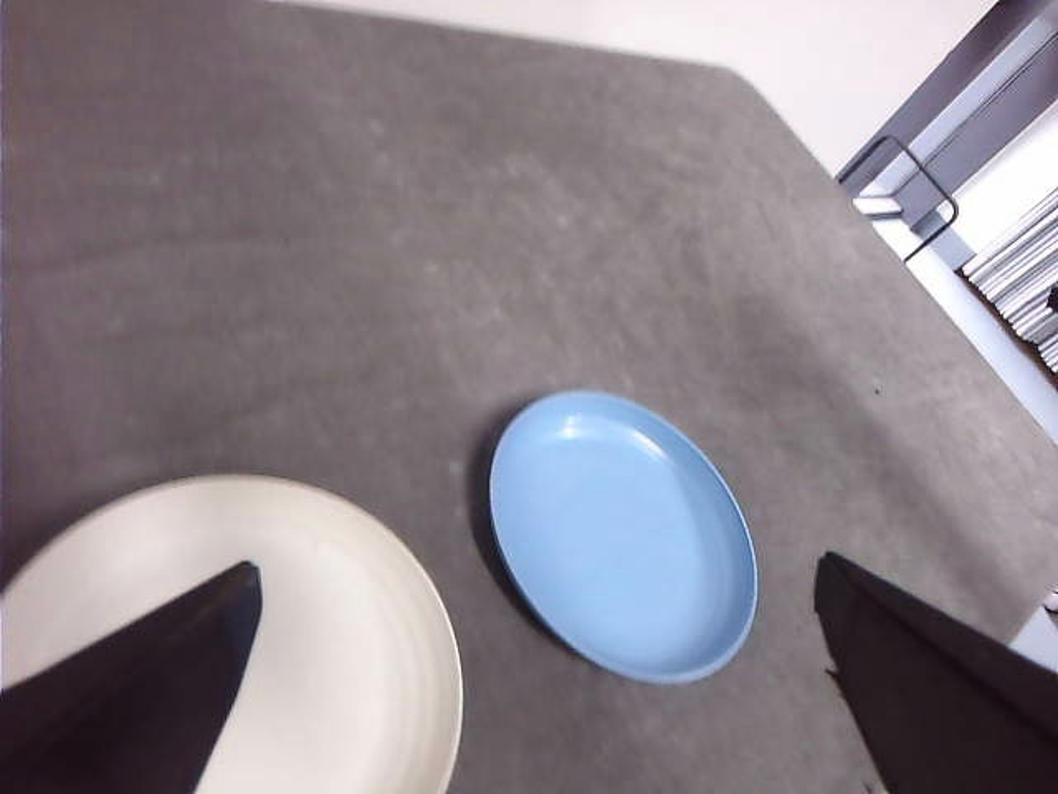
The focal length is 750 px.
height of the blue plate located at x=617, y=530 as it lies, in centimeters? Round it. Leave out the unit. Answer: 2
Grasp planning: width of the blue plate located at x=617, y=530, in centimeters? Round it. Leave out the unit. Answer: 20
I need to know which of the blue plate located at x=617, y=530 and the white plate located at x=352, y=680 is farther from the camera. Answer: blue plate
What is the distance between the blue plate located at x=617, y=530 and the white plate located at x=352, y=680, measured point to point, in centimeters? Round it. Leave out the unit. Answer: 20
